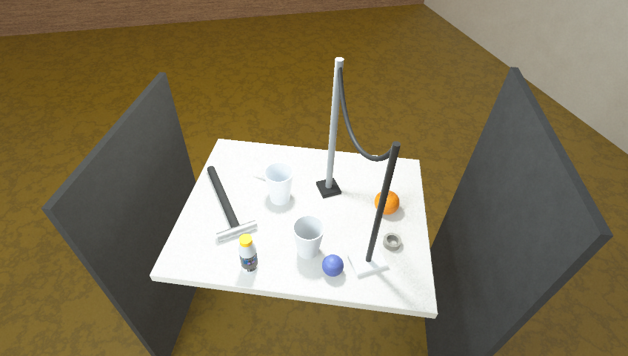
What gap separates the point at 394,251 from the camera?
0.993 m

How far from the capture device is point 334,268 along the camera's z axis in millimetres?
896

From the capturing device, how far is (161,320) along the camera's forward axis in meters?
1.333

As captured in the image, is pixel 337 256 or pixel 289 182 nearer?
pixel 337 256

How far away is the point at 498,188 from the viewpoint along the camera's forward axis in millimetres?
1006

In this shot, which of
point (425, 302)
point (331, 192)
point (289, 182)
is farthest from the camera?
point (331, 192)

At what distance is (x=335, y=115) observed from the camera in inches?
37.11

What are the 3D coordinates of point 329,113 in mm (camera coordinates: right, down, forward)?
(116, -468, 2670)

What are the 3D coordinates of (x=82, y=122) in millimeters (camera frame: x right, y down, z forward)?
(-1582, -377, 2500)

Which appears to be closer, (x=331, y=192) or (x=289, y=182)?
(x=289, y=182)

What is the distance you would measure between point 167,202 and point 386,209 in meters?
0.756

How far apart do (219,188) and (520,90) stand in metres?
0.869

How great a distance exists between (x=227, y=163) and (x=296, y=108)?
1562 mm

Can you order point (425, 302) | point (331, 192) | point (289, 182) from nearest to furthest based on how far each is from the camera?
point (425, 302), point (289, 182), point (331, 192)

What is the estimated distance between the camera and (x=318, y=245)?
92.9cm

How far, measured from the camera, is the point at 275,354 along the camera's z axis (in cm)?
146.3

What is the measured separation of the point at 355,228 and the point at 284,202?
22.5cm

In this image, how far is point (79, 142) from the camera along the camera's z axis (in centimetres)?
235.5

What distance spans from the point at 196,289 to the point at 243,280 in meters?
0.854

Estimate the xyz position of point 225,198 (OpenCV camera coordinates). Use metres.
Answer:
(-0.260, 0.060, 1.076)

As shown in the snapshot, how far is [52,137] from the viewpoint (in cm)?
237.8

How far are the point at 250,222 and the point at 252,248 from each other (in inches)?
6.19
